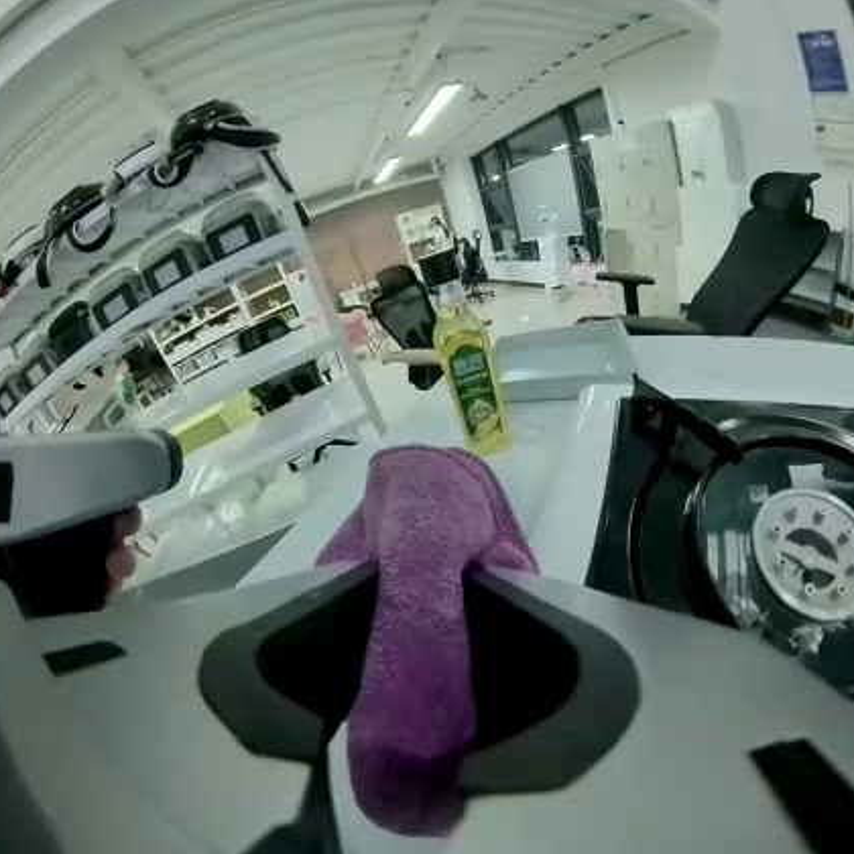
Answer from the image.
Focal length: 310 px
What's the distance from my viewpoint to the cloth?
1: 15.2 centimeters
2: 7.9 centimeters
2

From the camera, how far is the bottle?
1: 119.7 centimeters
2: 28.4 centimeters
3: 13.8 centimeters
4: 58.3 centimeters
2

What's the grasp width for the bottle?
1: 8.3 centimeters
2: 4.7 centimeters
2

